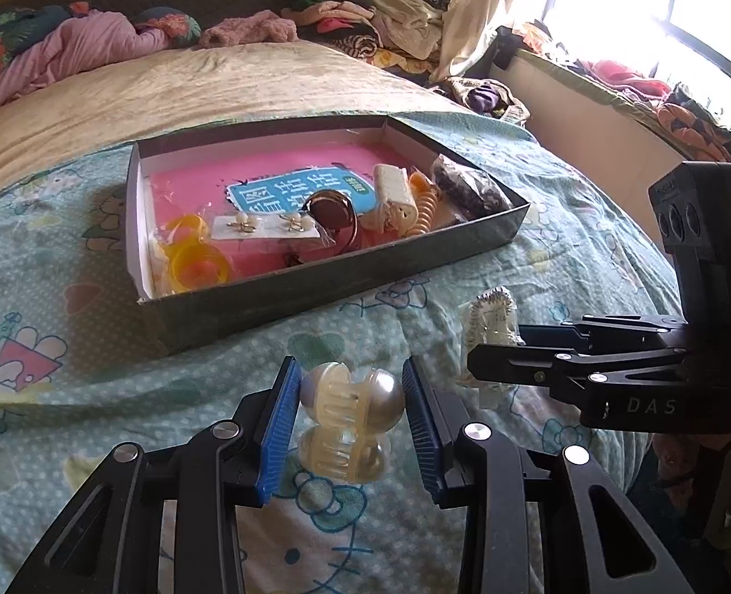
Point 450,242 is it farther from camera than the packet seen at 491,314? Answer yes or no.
yes
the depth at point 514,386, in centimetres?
Roughly 19.2 cm.
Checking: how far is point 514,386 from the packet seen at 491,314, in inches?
Estimated: 2.0 in.
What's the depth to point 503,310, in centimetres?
18.3 cm.
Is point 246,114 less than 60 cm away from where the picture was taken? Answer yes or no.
yes
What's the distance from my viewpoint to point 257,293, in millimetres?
It's roughly 155 mm from the lens.
